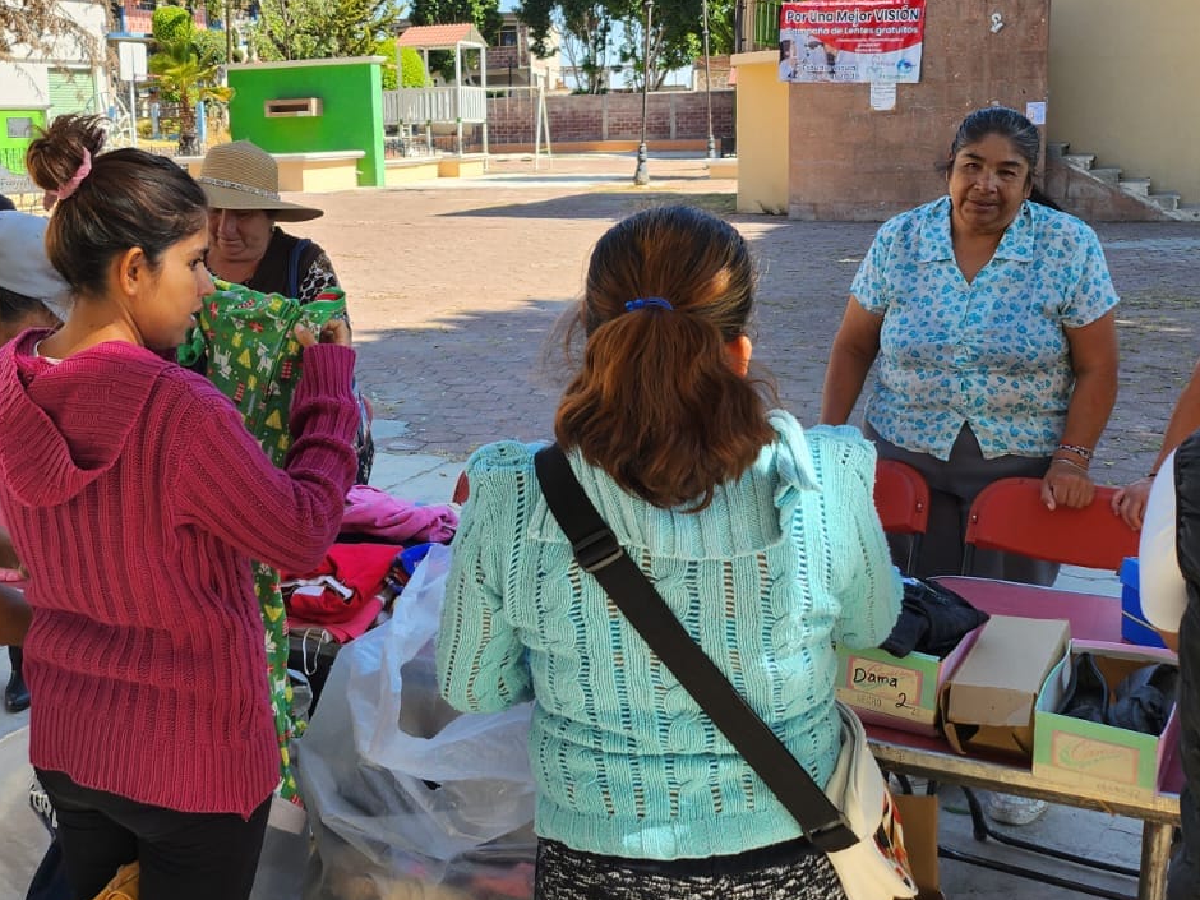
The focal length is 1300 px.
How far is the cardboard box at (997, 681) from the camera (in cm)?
210.2
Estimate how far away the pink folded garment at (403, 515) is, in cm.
307.2
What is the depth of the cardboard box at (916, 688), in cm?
214.6
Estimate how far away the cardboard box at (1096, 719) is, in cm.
197.6
